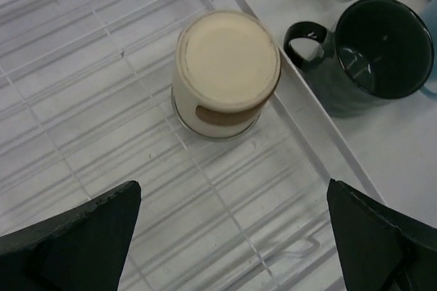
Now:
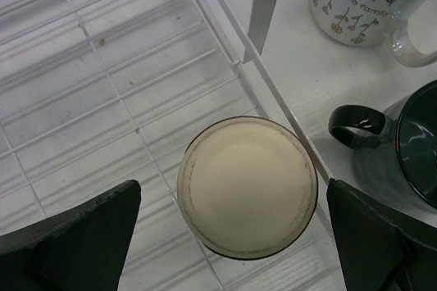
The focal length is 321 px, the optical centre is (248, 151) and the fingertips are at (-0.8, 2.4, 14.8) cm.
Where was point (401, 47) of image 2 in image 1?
out of view
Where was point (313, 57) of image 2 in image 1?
[266, 1]
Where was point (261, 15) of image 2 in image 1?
out of view
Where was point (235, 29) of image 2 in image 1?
out of view
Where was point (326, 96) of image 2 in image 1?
[279, 32]
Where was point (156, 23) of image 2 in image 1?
out of view
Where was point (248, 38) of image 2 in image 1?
out of view
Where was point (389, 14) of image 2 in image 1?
out of view
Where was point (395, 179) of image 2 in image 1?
[340, 76]
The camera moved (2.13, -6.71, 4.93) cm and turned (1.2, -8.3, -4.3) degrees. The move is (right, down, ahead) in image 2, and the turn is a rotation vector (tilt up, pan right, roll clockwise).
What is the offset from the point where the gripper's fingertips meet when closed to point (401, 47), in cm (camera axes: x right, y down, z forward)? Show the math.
In image 1: out of view, so can't triangulate
Estimated depth ≈ 26.2 cm
Right of the camera ≈ 12.6 cm
Down from the camera ≈ -8.6 cm
Offset = (right, down, depth) − fingertips = (12.6, -8.6, 26.2) − (-0.8, 2.4, 14.8) = (13.4, -11.0, 11.4) cm
Would closing now pinch that exact spot? no
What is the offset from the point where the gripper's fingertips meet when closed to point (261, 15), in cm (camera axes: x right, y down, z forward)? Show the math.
In image 1: out of view, so can't triangulate
Estimated depth ≈ 15.9 cm
Right of the camera = (x − centre x) × depth ÷ focal length = (261 − 248) × 15.9 ÷ 321 = 0.6 cm
Down from the camera = (y − centre y) × depth ÷ focal length = (15 − 151) × 15.9 ÷ 321 = -6.7 cm
Offset = (right, down, depth) − fingertips = (0.6, -6.7, 15.9) − (-0.8, 2.4, 14.8) = (1.4, -9.1, 1.1) cm
Would closing now pinch that exact spot? no
